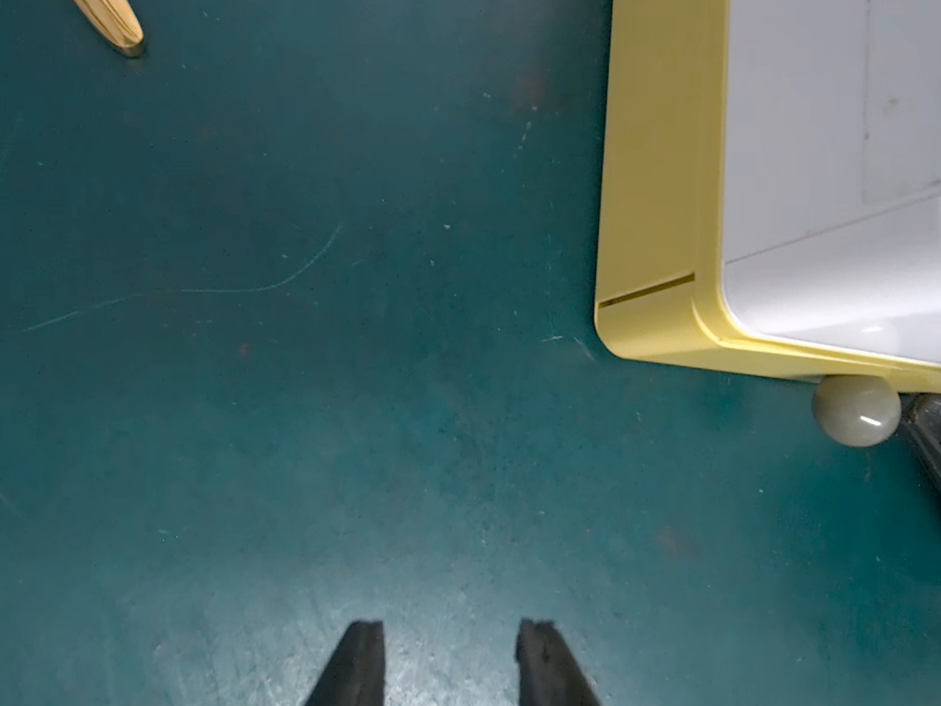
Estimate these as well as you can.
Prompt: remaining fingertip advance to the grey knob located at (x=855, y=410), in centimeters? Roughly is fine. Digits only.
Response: 12

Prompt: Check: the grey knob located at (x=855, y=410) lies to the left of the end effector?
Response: no

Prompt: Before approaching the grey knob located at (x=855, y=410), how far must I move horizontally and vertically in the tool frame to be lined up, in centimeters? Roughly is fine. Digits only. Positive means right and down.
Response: [16, 3]

